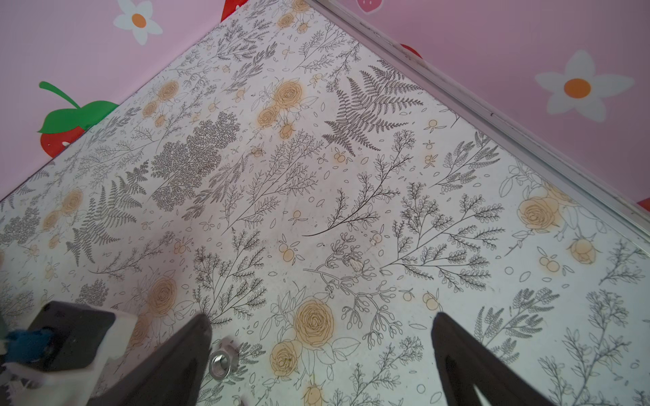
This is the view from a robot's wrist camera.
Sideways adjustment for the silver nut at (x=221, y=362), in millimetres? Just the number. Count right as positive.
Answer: -98
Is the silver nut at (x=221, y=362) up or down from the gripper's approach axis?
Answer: down
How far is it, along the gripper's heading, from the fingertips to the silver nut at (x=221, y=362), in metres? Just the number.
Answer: 0.07
